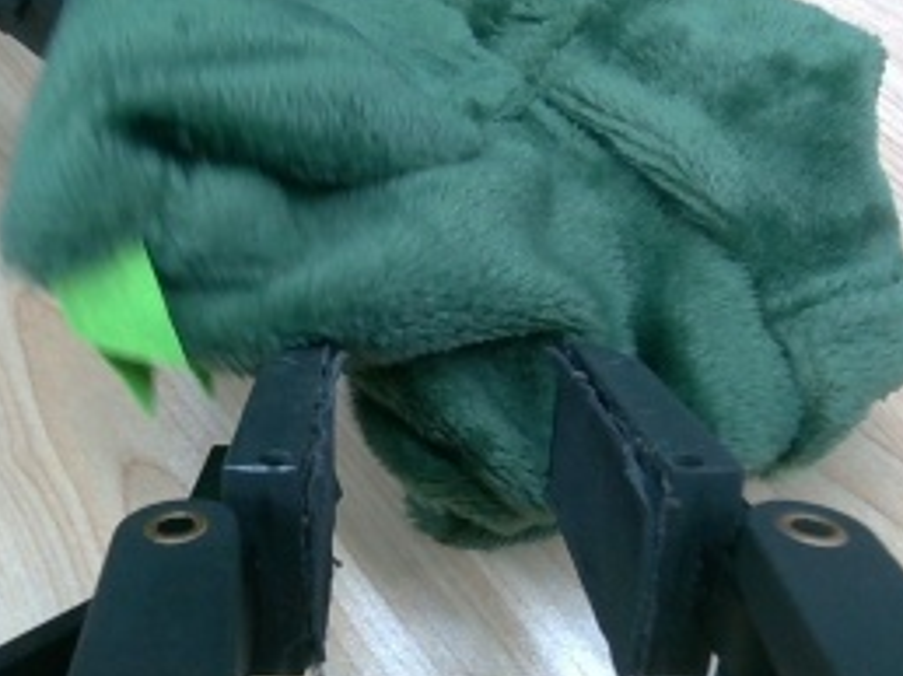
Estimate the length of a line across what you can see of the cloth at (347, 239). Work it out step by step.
Physical span ≈ 15.5 cm
Edges: (1, 239), (901, 239)
Span in pixels = 901 − 1 = 900 px
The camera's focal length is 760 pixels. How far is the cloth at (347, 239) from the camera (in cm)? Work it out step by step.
Distance from the camera = focal length × physical span / span in pixels = 760 × 15.5 / 900 = 13.1 cm
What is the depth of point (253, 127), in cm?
11.7
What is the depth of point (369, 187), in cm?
12.3
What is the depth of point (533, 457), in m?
0.107
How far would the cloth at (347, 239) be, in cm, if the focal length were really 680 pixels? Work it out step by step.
Distance from the camera = focal length × physical span / span in pixels = 680 × 15.5 / 900 = 11.7 cm
